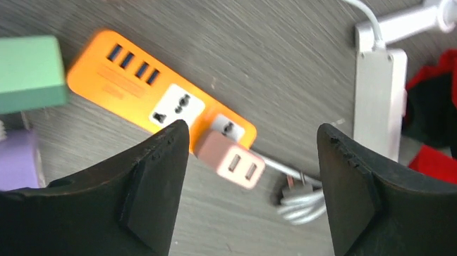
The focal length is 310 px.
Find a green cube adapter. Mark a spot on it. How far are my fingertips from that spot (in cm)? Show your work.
Where the fingertips would meet: pixel (251, 127), depth ≈ 14.9 cm
Green cube adapter: pixel (20, 63), depth ≈ 18.3 cm
Ahead = object depth − fingertip depth = 18.3 − 14.9 = 3.4 cm
Right of the fingertips ≈ -14.1 cm
Down from the fingertips ≈ -3.4 cm
Total distance = √(ahead² + right² + down²) = √(3.4² + (-14.1)² + (-3.4)²) = 14.9 cm
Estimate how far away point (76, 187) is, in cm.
6.5
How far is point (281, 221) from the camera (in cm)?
37.3
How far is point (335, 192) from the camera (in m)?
0.111
